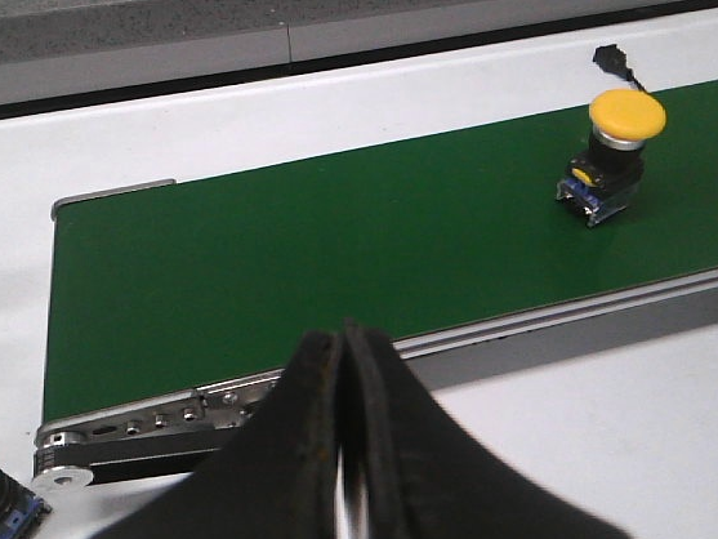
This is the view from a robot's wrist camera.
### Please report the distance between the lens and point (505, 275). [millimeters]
364 mm.

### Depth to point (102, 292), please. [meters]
0.361 m.

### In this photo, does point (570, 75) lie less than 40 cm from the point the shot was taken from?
No.

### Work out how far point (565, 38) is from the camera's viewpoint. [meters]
0.611 m.

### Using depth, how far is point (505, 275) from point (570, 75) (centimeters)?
29.9 cm.

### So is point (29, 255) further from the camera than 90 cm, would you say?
No.

